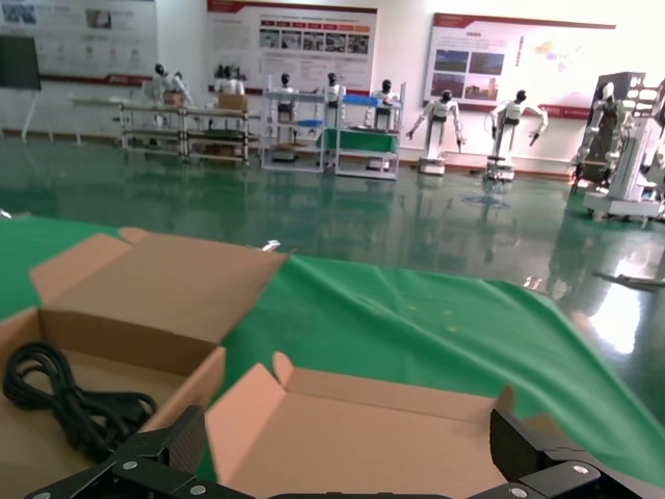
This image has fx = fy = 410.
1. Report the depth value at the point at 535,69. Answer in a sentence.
It's about 4.67 meters away.
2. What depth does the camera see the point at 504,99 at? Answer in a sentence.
I'd say 4.82 meters.
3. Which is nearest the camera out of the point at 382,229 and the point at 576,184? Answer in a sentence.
That would be the point at 382,229.
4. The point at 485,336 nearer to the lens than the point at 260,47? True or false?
true
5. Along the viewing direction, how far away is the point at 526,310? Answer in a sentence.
It's 0.67 meters away.
